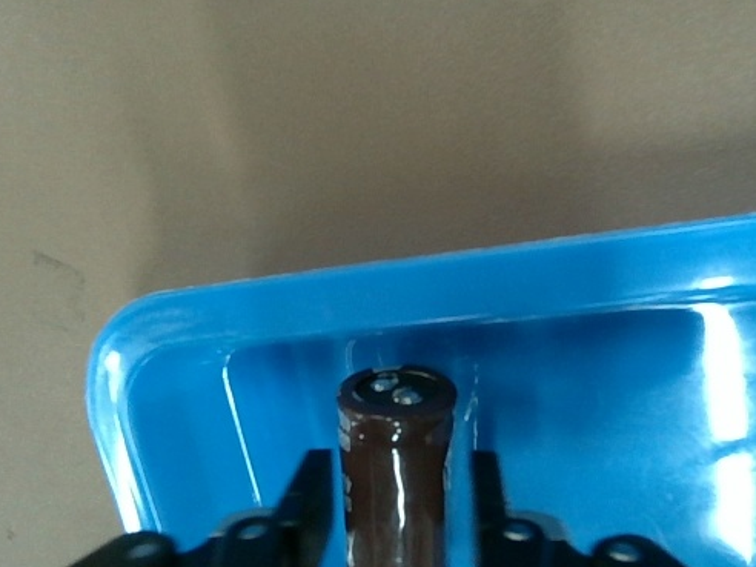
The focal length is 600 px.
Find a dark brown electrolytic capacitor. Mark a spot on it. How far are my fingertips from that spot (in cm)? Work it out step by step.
Where the fingertips would meet: pixel (399, 505), depth ≈ 16.4 cm
Dark brown electrolytic capacitor: pixel (394, 504), depth ≈ 13.8 cm
Ahead = object depth − fingertip depth = 13.8 − 16.4 = -2.6 cm
Right of the fingertips ≈ 0.0 cm
Down from the fingertips ≈ -1.0 cm
Distance = √(ahead² + right² + down²) = √((-2.6)² + 0.0² + (-1.0)²) = 2.8 cm
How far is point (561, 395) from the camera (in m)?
0.151
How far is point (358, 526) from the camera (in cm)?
14.4
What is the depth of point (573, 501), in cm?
15.8
